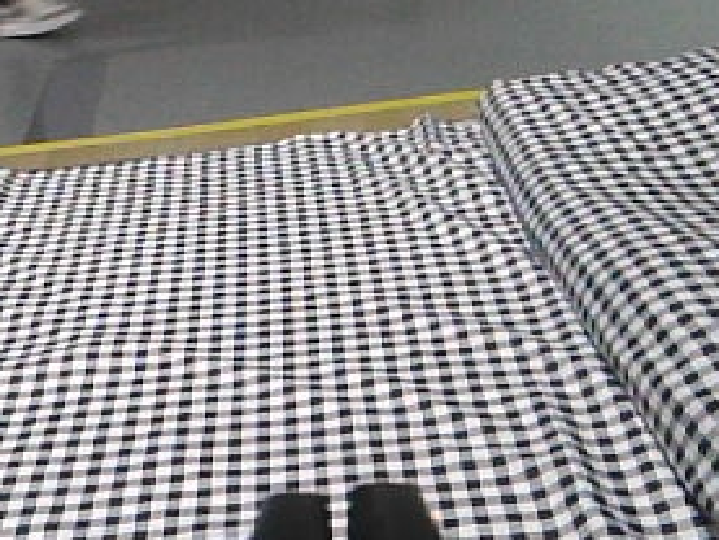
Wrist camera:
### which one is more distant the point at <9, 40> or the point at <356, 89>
the point at <9, 40>

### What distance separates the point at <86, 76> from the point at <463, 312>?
2.70 m

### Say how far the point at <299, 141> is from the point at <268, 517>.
1.40 m

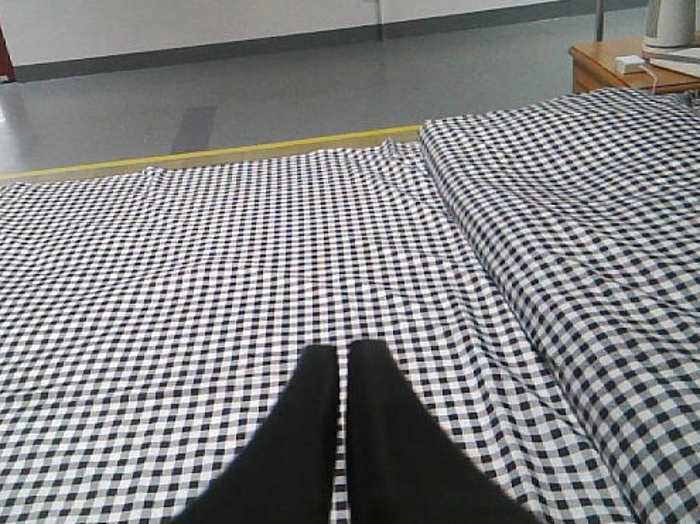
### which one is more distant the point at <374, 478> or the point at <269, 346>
the point at <269, 346>

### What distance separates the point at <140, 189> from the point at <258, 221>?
0.34 m

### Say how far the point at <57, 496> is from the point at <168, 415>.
0.14 m

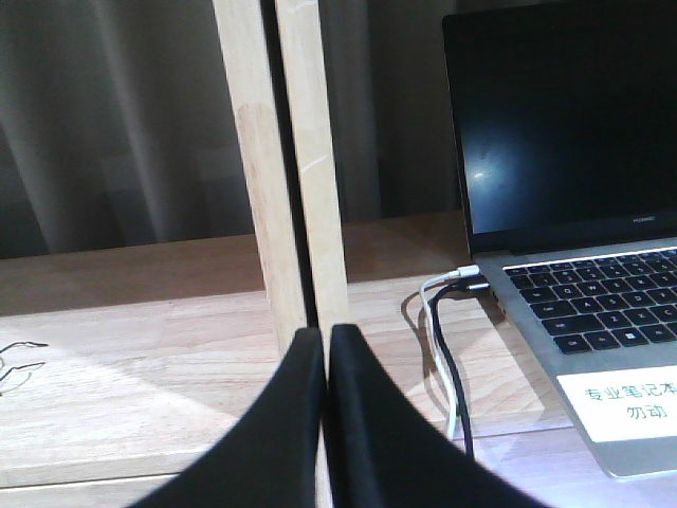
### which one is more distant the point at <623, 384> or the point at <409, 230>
the point at <409, 230>

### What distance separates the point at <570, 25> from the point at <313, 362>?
0.46 m

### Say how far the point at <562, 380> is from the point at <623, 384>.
0.03 m

